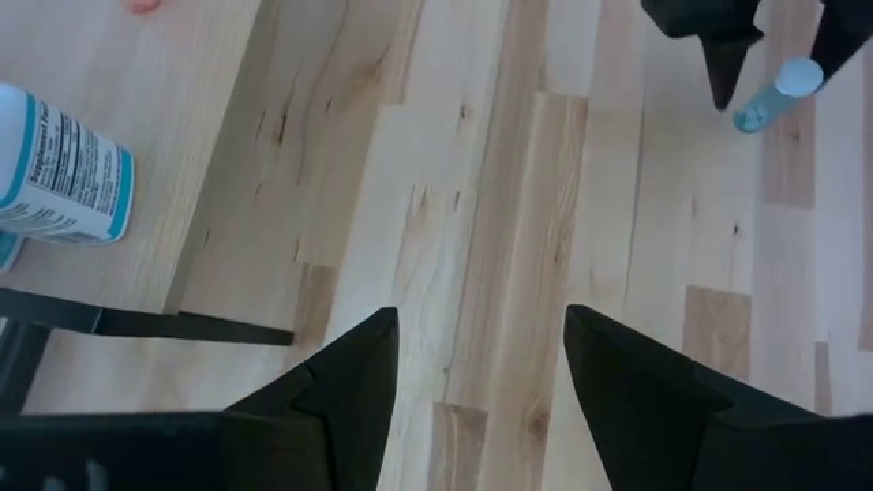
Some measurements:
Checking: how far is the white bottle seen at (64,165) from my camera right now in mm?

175

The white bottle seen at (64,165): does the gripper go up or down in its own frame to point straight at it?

up

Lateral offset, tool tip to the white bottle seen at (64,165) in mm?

161 left

